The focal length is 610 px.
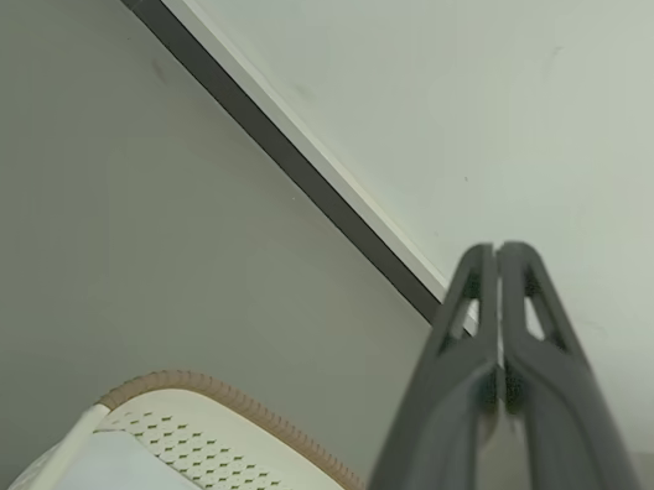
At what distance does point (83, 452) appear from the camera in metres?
0.460

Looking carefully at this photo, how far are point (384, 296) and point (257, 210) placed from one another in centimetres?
21.5

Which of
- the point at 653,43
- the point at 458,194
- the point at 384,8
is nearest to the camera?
the point at 653,43

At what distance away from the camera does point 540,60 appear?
60.1 cm

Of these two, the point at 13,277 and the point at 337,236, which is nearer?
the point at 13,277

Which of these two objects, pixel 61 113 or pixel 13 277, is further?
pixel 61 113

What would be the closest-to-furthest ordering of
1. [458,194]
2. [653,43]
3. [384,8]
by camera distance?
[653,43]
[384,8]
[458,194]

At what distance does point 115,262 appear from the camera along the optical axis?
61.2 cm

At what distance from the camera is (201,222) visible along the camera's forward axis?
27.29 inches

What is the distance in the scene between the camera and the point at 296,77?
0.718 m

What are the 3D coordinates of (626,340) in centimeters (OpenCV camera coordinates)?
(41.6, 13.9, 78.5)

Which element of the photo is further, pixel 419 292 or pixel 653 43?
pixel 419 292

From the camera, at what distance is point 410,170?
74.2cm

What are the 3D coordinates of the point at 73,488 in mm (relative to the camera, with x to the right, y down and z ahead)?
(-162, 160, 451)

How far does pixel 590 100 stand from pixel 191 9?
45.0 cm

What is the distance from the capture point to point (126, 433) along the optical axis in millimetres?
479

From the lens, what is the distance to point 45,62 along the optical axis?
2.106ft

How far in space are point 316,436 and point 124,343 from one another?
0.722ft

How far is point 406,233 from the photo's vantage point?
2.628ft

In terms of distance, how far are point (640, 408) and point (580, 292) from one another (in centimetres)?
25.5

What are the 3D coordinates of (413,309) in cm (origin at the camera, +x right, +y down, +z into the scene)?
(12.4, 9.5, 87.4)

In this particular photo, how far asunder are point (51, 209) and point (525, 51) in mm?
471

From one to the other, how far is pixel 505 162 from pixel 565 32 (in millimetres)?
170
